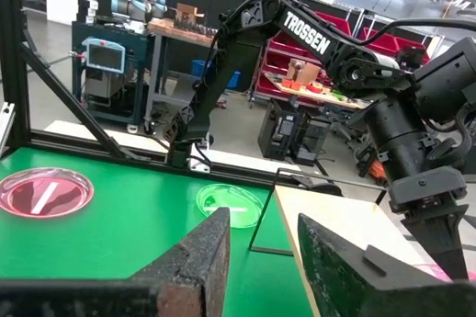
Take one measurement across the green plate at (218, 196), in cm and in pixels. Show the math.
Actual span ≈ 14.2 cm
Edge pixels: (199, 191), (258, 217)
Span in the image = sqrt((258 - 199)^2 + (217 - 191)^2) = 64 px
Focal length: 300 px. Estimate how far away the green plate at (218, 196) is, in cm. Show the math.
Depth = focal length * actual span / span in the image = 300 * 14.2 / 64 = 66.6 cm
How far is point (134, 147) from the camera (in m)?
0.760
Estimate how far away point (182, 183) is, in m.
0.698
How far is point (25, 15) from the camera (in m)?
0.557
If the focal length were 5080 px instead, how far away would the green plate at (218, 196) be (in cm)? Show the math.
Depth = focal length * actual span / span in the image = 5080 * 14.2 / 64 = 1127.1 cm
